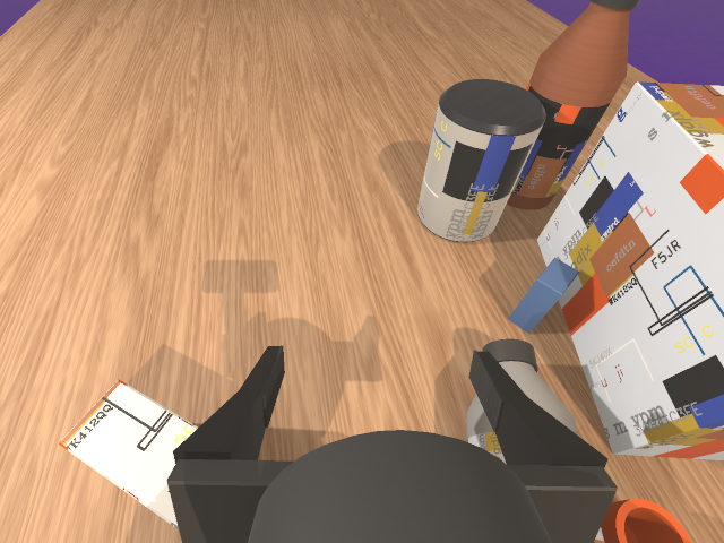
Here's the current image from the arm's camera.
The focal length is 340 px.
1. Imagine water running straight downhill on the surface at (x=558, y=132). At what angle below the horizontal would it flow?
90 degrees.
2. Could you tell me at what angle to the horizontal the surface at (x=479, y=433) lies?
68 degrees.
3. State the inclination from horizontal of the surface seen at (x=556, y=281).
1 degree.
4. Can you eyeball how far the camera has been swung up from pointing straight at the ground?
38 degrees.
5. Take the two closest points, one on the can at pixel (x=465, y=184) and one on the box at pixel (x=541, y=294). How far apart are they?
64 mm.
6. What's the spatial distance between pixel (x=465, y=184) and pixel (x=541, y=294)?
94 mm.
